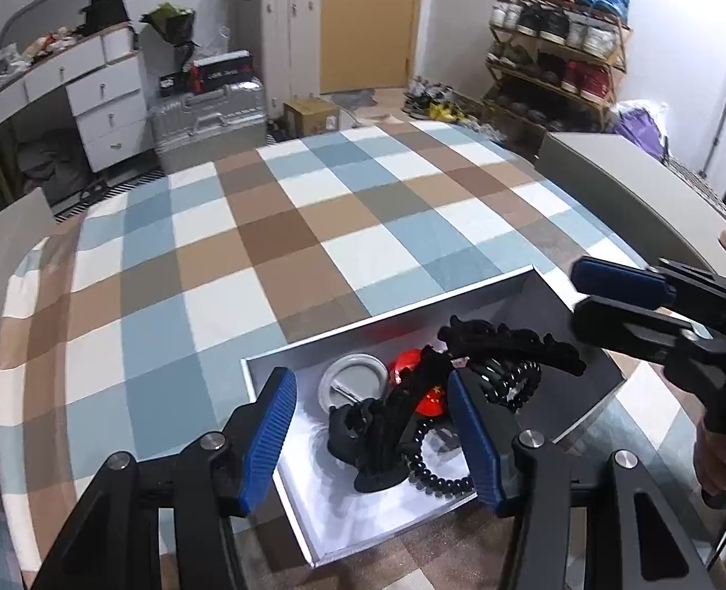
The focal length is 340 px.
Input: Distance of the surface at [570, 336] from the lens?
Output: 17.9 cm.
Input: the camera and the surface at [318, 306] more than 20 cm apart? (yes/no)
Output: Yes.
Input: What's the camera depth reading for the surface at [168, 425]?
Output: 18.1 cm.
